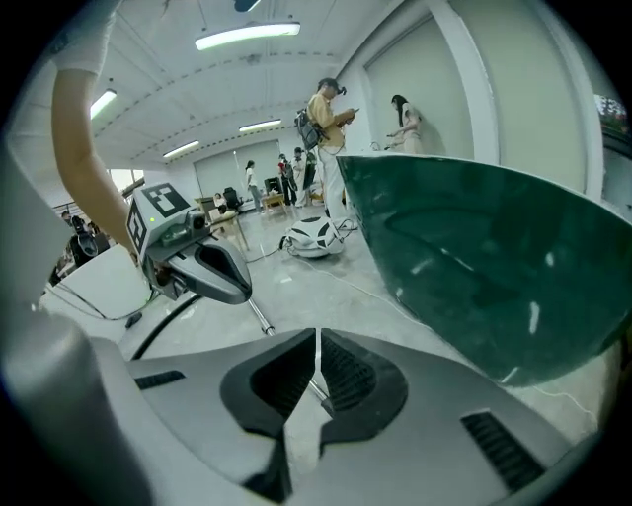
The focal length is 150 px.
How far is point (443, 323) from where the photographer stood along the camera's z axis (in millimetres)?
373

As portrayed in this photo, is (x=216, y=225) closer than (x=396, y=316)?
No

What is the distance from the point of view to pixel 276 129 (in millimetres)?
4464

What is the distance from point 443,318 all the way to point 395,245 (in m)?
0.292

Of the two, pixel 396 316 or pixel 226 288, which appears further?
pixel 396 316

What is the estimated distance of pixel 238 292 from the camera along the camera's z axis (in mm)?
164

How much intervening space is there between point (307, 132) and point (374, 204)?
1.340 m

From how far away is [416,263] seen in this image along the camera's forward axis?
16.11 inches

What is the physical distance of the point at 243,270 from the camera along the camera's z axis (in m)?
0.195

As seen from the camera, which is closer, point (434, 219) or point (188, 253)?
point (188, 253)

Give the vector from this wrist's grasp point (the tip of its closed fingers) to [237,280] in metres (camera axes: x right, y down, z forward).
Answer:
(-0.100, -0.017, 0.077)

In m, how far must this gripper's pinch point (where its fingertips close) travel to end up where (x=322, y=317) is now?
0.565

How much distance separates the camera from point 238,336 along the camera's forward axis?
56.6cm

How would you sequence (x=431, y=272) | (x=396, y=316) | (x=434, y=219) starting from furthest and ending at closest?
(x=396, y=316) > (x=431, y=272) > (x=434, y=219)

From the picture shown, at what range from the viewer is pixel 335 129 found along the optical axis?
4.074ft

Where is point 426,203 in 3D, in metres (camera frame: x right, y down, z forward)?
(0.257, -0.119, 0.298)

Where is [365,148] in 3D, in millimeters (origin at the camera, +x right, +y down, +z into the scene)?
(829, -1803, 2192)

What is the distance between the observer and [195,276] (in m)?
0.140

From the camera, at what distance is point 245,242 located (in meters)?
1.477

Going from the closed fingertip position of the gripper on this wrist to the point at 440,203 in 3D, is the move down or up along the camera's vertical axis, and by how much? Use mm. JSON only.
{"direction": "up", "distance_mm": 163}

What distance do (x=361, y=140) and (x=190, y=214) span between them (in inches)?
115.91

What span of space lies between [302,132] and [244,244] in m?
1.350

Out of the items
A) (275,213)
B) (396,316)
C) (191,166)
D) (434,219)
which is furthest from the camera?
(191,166)

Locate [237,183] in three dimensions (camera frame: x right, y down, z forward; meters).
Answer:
(-3.021, -2.640, 4.915)

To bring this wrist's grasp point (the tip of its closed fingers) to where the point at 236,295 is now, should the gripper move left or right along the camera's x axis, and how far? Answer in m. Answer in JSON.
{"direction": "left", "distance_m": 0.089}

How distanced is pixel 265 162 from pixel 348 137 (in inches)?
145.25

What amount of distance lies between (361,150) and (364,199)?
2.503 meters
